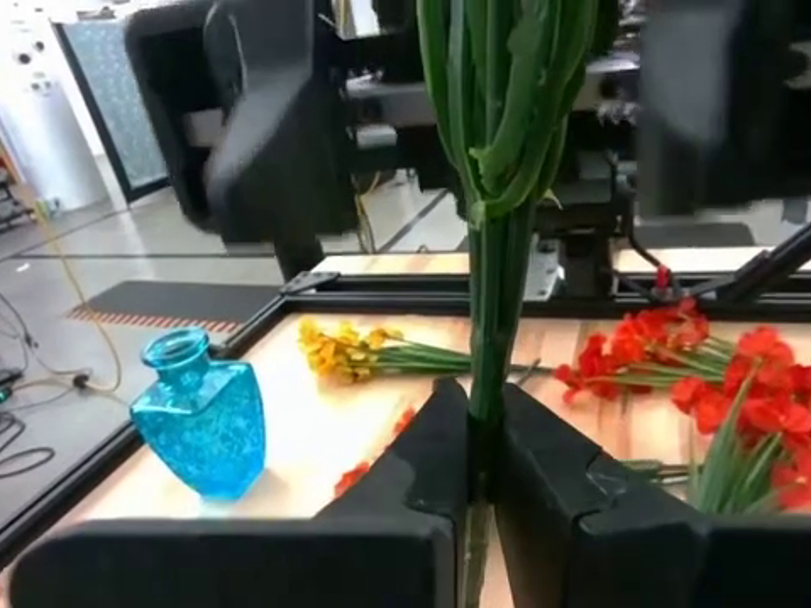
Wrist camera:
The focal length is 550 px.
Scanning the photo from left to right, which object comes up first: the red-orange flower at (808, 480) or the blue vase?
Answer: the blue vase
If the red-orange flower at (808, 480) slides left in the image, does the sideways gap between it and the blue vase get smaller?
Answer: yes
